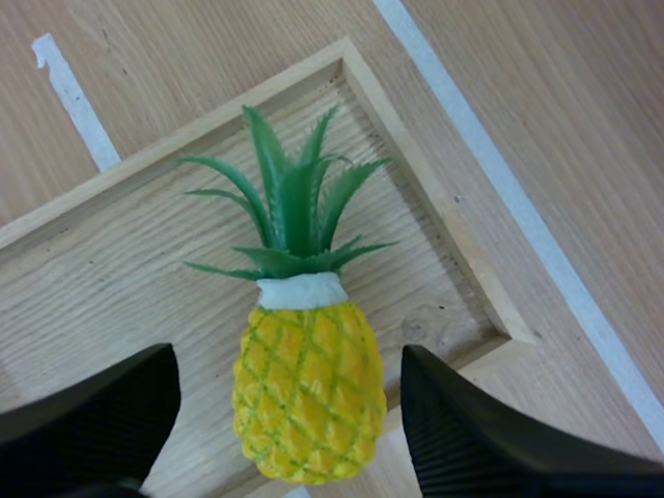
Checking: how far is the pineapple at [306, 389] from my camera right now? Around 12.9 centimetres
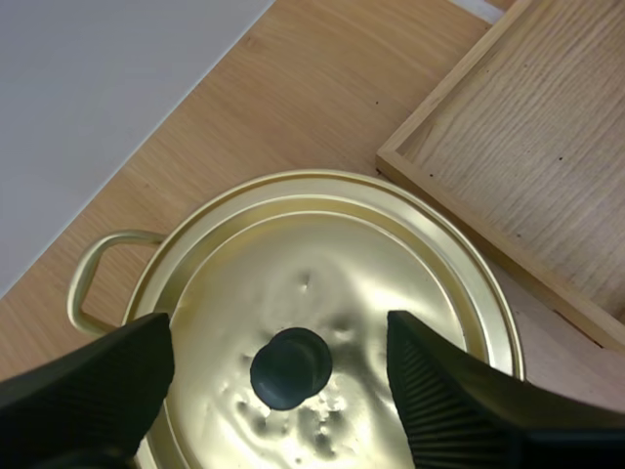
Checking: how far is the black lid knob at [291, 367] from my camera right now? Around 13.1 centimetres
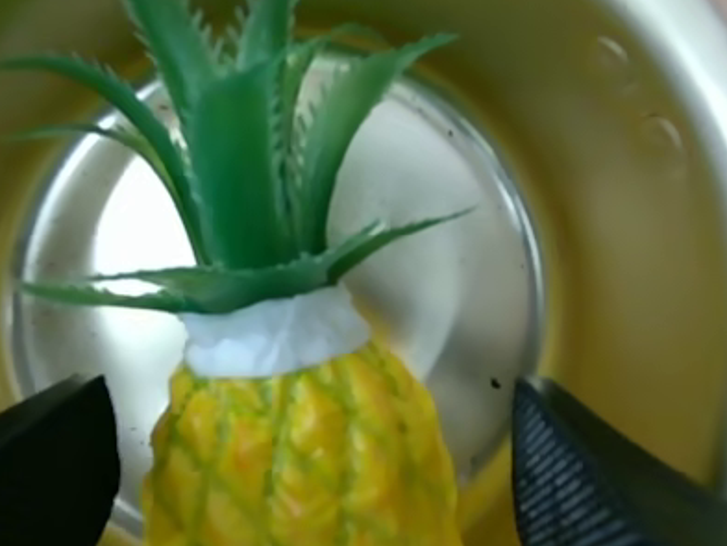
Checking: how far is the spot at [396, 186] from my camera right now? Around 18.1 centimetres
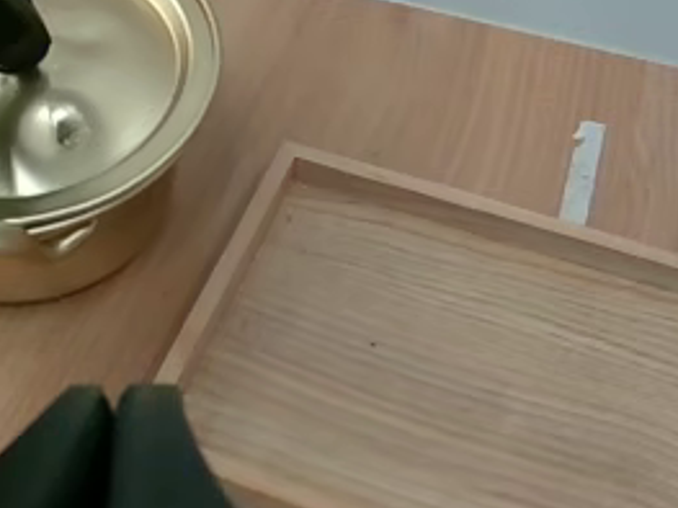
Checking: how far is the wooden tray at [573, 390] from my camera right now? Around 40.0 centimetres
